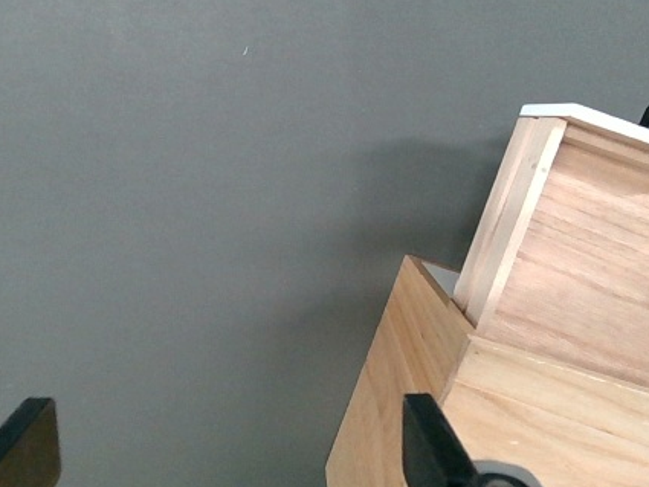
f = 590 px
the depth at the point at (648, 443)?
Answer: 43.5 cm
Give the depth of the point at (374, 214) relative to the camera.
Answer: 59.7 cm
how far away is the point at (553, 394) from the camera in this shot
Answer: 42.0 cm
what is distance of the point at (25, 255) to the camera
Answer: 58.3 cm
Measured from the camera, is the point at (387, 212) farther than the point at (599, 382)? (yes/no)
Answer: Yes
Tell me how far into the scene the point at (629, 283) sits, measured from the camera.
Answer: 49.8 cm
